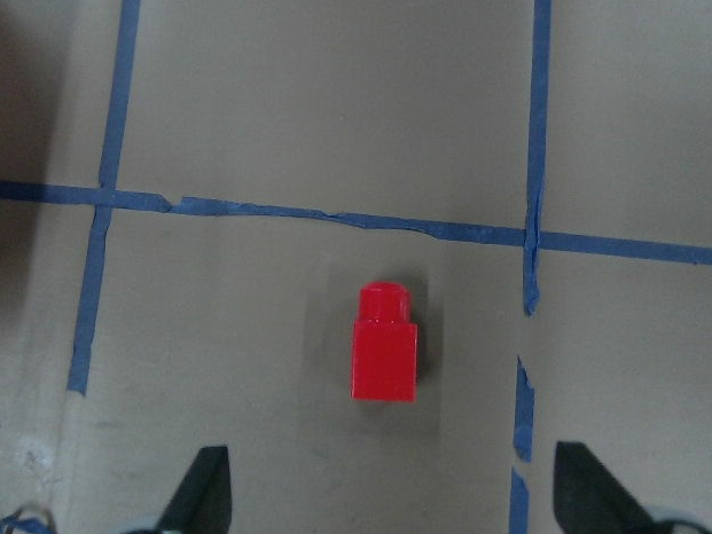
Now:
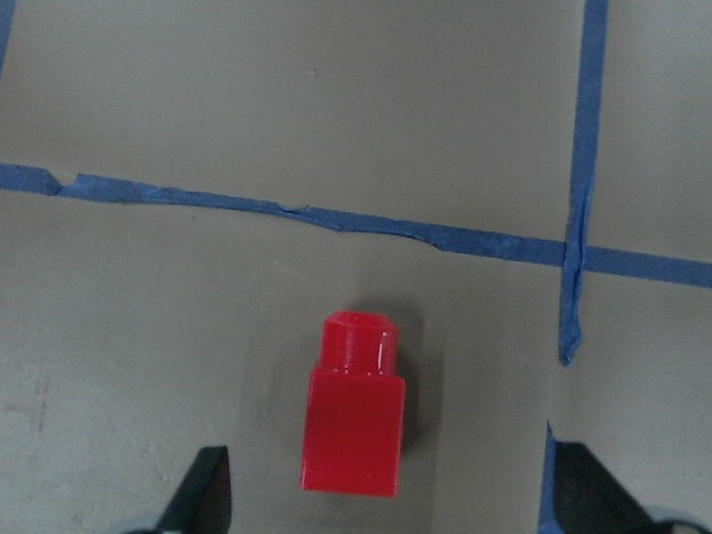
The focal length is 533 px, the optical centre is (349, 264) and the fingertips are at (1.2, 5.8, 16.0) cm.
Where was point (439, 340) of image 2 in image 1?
[439, 302]
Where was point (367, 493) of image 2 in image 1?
[396, 399]
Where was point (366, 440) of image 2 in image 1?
[393, 365]
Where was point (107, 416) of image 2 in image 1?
[212, 364]
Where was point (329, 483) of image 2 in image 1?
[370, 393]
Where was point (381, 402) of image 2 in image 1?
[401, 340]
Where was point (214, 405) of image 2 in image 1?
[285, 353]
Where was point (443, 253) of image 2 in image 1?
[439, 241]
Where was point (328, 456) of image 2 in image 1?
[369, 376]
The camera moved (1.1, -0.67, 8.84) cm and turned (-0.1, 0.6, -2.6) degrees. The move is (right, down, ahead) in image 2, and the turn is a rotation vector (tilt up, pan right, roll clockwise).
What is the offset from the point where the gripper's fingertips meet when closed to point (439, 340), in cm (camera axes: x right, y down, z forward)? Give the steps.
In image 1: (439, 302)
Lens distortion: small
With the camera's turn undone = (439, 302) rotated by (0.1, -0.6, 2.6) degrees = (431, 305)
Parallax in y = 305 - 340 = -35 px
Pixels from centre = 305 - 264 = 41 px
Depth = (focal length * move down - pixels from centre * move ahead) / parallax = (533 * (-0.67) - 41 * 8.84) / (-35) = (-357.11 - 362.44) / (-35) = -719.55 / (-35) = 20.6 cm
Right of the camera = (x - centre x) * depth / focal length = (439 - 349) * 20.6 / 533 = 3.5 cm
Down from the camera = (y - centre y) * depth / focal length = (340 - 264) * 20.6 / 533 = 2.9 cm
Offset = (right, down, depth) - fingertips = (3.5, 2.9, 20.6) - (1.2, 5.8, 16.0) = (2.3, -2.9, 4.6) cm
Between the fingers? no
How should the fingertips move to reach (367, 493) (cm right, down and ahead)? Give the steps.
In image 1: (396, 399)
Lens distortion: small
With the camera's turn undone = (396, 399) rotated by (0.1, -0.6, 2.6) degrees = (384, 400)
Parallax in y = 400 - 493 = -93 px
Pixels from centre = 400 - 264 = 136 px
Depth = (focal length * move down - pixels from centre * move ahead) / parallax = (533 * (-0.67) - 136 * 8.84) / (-93) = (-357.11 - 1202.24) / (-93) = -1559.35 / (-93) = 16.8 cm
Right of the camera = (x - centre x) * depth / focal length = (367 - 349) * 16.8 / 533 = 0.6 cm
Down from the camera = (y - centre y) * depth / focal length = (493 - 264) * 16.8 / 533 = 7.2 cm
Offset = (right, down, depth) - fingertips = (0.6, 7.2, 16.8) - (1.2, 5.8, 16.0) = (-0.6, 1.4, 0.8) cm
Between the fingers? maybe
